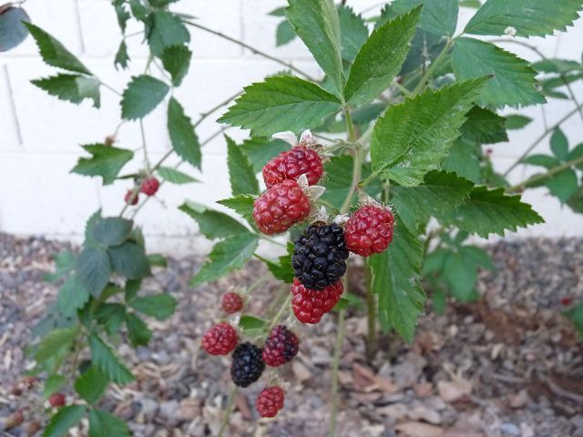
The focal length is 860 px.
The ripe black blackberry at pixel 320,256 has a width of 1.9cm.
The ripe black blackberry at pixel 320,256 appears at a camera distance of 29.8cm.
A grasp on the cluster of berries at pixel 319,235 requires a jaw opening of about 4.3cm.
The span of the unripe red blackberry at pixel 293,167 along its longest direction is 2.2cm.
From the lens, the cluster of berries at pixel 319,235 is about 30.5cm away.
